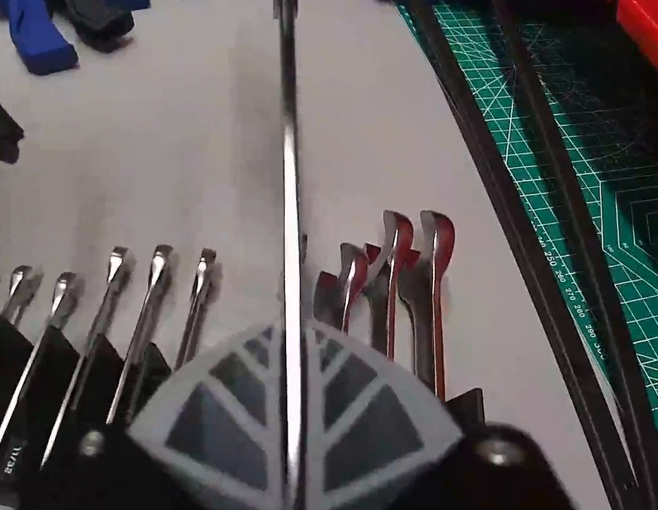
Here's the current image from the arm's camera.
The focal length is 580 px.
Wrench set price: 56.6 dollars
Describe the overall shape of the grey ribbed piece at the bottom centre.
Like a fan or leaf

More than 42 cm between the camera and the green cutting mat @ (633,248)? (Y/N)
N

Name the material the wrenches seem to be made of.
Shiny metal

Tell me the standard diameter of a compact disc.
12 centimetres

Pixel (643,317) — depth? In centimeters, please. Tell me briefly.
Judging by eye, pixel (643,317) is 26.5 cm from the camera.

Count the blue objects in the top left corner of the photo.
There seems to be one blue object there.

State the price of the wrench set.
The wrench set costs 56.6 dollars.

